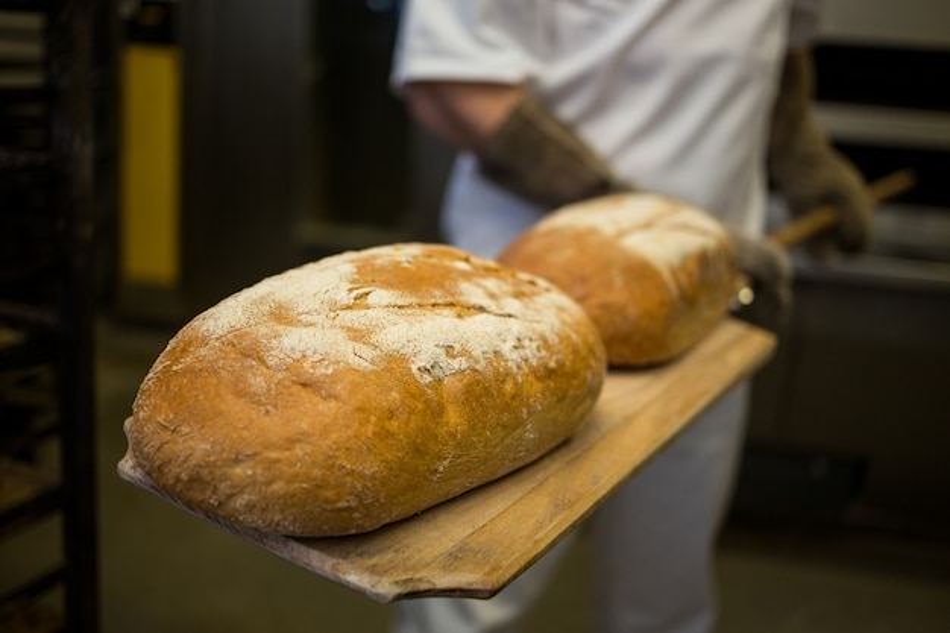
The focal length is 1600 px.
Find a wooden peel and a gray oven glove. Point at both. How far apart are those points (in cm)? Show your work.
Wooden peel: at (528, 492), depth ~ 112.9 cm
Gray oven glove: at (814, 163), depth ~ 184.5 cm
Difference across the image ~ 46.3 cm
Depth difference = 184.5 - 112.9 = 71.6 cm
Distance = sqrt(difference across the image**2 + depth difference**2) = sqrt(46.3**2 + 71.6**2) = 85.3 cm
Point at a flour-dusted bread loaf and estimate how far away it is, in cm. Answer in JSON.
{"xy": [363, 390], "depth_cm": 103.1}
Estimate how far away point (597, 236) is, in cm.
137.8
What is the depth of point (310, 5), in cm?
271.5
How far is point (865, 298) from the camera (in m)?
2.274
